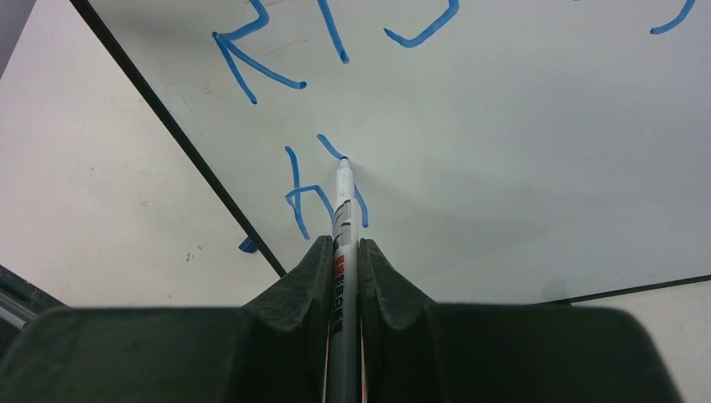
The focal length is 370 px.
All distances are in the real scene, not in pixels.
the spot at (627, 207) to the spot at (393, 191) dist: 14 cm
the spot at (662, 286) or the spot at (228, 28) farther away: The spot at (662, 286)
the spot at (627, 207) observed depth: 20 cm
the spot at (393, 191) distance from viewpoint: 19 cm
distance camera to the spot at (610, 76): 15 cm
range to the spot at (220, 72): 15 cm
